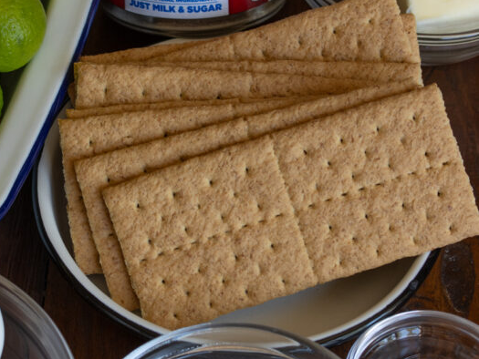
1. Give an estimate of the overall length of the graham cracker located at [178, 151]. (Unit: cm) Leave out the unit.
11.9
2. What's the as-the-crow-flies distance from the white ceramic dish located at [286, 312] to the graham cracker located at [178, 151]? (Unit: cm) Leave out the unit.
6.8
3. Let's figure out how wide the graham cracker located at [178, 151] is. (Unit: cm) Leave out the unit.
6.1
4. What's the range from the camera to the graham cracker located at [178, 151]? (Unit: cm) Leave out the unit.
51.6
